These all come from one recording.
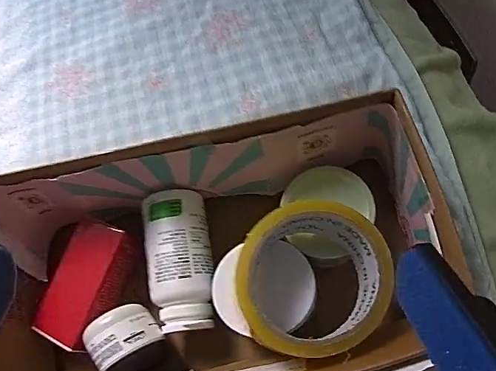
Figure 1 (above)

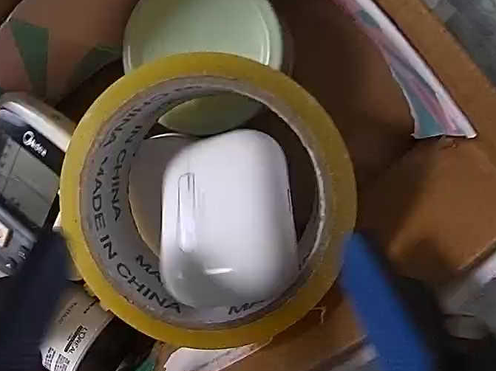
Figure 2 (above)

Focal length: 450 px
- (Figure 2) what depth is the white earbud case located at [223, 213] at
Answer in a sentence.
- Seen from the camera, the white earbud case located at [223, 213] lies at a depth of 14.3 cm.
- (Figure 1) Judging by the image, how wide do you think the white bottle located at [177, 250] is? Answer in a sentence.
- The estimated width of the white bottle located at [177, 250] is 4.8 cm.
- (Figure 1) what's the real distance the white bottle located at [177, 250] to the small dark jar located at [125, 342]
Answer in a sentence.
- The estimated distance from the small dark jar located at [125, 342] to the white bottle located at [177, 250] is 7.7 cm.
